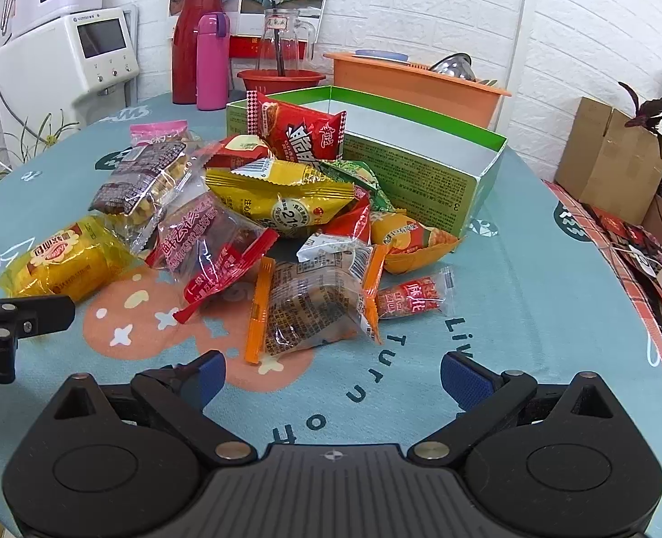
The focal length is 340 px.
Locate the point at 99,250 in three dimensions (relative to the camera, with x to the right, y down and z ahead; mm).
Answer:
(-155, -13, 188)

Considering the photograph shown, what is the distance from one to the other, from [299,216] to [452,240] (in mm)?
109

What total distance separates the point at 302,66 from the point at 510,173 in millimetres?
511

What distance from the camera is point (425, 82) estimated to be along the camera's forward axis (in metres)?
0.45

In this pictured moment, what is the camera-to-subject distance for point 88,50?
0.50 meters

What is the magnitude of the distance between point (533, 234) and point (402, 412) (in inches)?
10.50

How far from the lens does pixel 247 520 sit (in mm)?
39

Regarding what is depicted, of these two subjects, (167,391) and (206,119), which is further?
(206,119)

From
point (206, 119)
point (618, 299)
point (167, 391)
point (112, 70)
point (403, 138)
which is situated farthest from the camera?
point (112, 70)

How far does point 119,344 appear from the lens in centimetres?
16.9

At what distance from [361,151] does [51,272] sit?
0.823 ft

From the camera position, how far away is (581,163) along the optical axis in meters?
0.62

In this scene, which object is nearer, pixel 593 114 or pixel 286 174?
pixel 286 174

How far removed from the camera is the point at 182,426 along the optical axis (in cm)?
6.2

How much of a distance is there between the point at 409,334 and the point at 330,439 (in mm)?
83

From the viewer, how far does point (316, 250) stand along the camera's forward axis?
0.668 feet

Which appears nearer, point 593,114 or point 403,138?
point 403,138

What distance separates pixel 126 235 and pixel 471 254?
0.894ft

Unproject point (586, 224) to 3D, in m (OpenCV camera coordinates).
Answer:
(0.524, -0.093, 0.544)

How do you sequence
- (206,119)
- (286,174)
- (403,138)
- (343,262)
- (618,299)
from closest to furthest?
1. (343,262)
2. (286,174)
3. (618,299)
4. (403,138)
5. (206,119)

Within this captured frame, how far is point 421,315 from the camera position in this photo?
21.4cm

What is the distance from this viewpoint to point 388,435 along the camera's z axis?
0.15 m

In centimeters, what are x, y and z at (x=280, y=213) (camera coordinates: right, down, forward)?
(-3.1, -3.4, 20.4)
